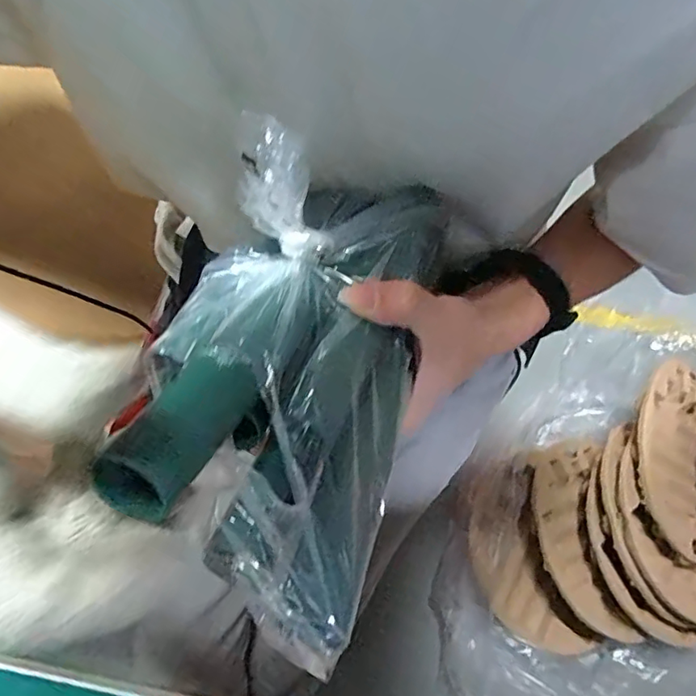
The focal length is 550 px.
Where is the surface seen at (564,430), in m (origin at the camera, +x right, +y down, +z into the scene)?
(0.397, 0.151, 1.013)

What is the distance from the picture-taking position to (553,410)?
1045mm

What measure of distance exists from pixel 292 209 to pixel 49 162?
276 mm

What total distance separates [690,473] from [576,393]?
8.71 inches

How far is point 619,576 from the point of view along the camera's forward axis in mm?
835

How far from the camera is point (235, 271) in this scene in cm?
27.4

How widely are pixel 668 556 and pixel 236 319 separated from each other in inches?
34.64

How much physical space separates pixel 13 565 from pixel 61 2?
9.69 inches

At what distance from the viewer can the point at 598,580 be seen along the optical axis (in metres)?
0.840

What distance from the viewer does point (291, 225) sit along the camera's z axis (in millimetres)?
263

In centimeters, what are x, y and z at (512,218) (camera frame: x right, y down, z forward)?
(10.4, -8.2, 34.8)

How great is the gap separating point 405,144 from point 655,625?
2.793ft

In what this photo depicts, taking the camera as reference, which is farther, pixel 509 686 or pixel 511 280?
pixel 509 686

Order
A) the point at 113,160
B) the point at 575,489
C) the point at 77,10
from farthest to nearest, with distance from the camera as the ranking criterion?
the point at 575,489 > the point at 113,160 > the point at 77,10

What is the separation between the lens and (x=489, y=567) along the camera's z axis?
0.827 meters

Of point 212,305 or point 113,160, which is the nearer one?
point 212,305

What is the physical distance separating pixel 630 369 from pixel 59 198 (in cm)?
98.5

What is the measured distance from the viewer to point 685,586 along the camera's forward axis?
84.1 centimetres

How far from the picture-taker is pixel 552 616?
863 mm

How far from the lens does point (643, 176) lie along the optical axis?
310mm

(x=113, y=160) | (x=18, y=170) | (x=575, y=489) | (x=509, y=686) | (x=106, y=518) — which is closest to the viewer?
(x=106, y=518)

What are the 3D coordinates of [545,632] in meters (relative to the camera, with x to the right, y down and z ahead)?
(0.302, 0.436, 0.847)

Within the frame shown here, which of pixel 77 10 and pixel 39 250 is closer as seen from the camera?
pixel 77 10
